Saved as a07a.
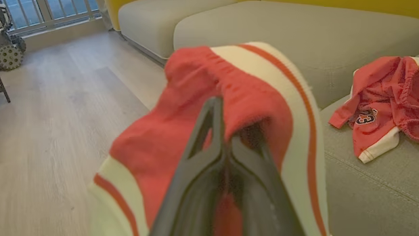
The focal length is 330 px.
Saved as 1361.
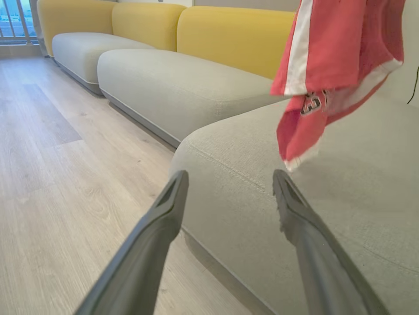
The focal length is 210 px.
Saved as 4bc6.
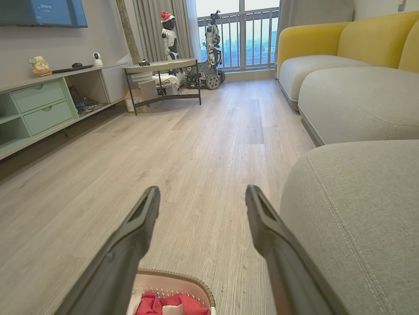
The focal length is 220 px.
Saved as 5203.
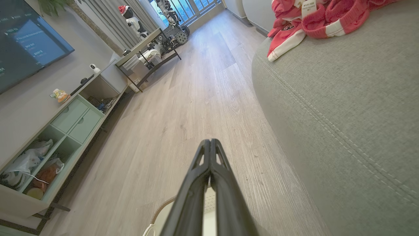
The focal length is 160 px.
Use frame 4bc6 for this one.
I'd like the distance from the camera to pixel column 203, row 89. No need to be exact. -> Approximately 3.2 meters.
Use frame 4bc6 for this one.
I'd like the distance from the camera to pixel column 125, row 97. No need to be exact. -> Close to 2.3 meters.
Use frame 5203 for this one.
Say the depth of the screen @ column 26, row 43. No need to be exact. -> Maybe 1.7 meters.
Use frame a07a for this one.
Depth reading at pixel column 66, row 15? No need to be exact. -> About 3.6 meters from the camera.
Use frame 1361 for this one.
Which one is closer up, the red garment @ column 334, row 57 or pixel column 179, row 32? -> The red garment @ column 334, row 57 sits closer.
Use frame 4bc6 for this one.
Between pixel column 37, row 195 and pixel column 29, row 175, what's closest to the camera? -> Closer: pixel column 37, row 195
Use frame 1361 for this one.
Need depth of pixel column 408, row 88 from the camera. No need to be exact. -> Estimated at 1.0 meters.
